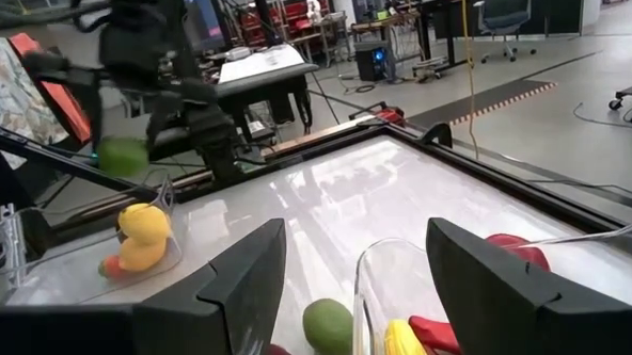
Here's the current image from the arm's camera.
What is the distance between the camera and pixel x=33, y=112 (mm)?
3473
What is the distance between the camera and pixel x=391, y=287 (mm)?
370
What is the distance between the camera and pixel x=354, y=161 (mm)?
703
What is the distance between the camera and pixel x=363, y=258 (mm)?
421
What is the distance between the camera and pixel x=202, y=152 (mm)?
696
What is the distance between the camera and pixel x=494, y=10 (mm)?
4479
